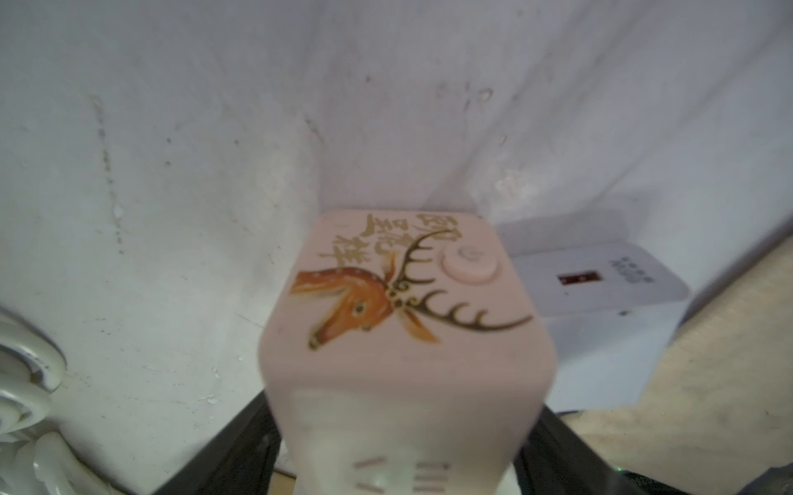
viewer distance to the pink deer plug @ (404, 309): 59 mm
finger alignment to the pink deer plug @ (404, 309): right 2 mm, up 50 mm
